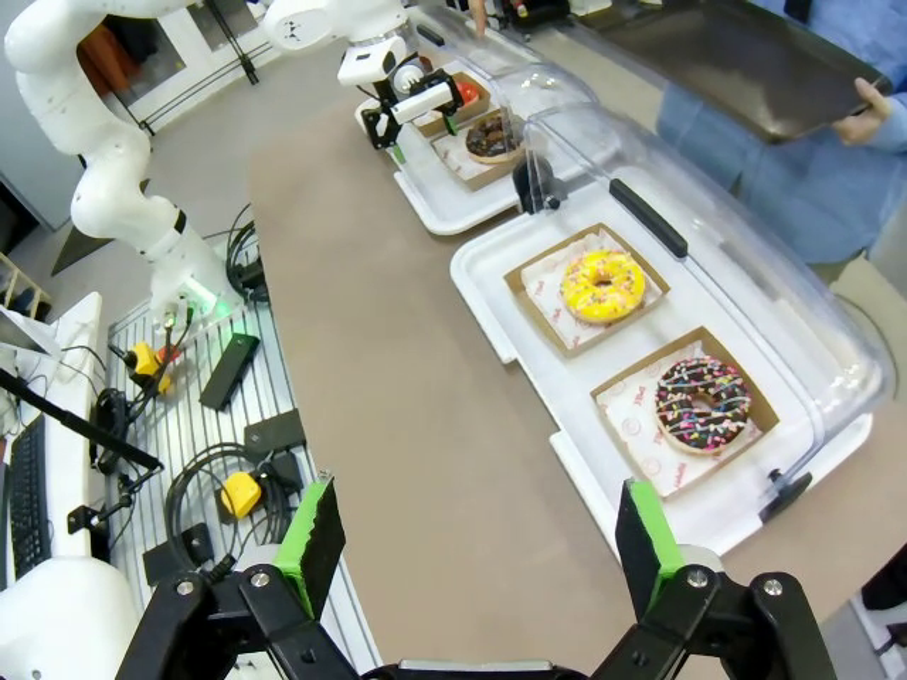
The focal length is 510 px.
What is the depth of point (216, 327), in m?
0.941
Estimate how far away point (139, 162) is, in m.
0.711
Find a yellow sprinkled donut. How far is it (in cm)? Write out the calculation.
Position in the image: (603, 286)
Edge pixels: (561, 286), (644, 286)
Apparent size = 644 - 561 = 83 px
Real size ≈ 9.2 cm
Distance from the camera = focal length × real size / apparent size = 510 × 9.2 / 83 = 56.5 cm
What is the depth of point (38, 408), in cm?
50.7
